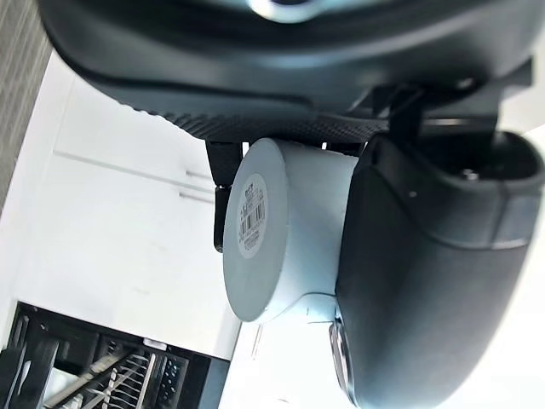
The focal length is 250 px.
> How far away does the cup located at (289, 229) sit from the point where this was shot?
around 6.9 centimetres
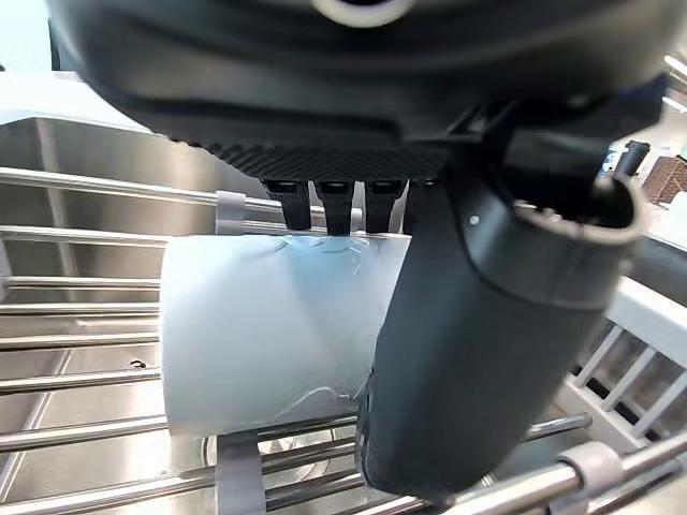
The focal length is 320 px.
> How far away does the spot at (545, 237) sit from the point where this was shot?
around 4.1 centimetres
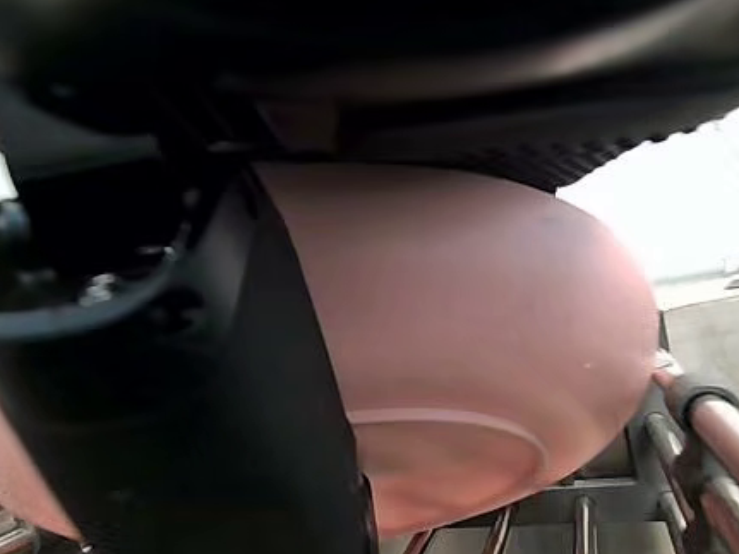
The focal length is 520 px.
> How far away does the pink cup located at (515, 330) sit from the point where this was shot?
around 7.8 centimetres
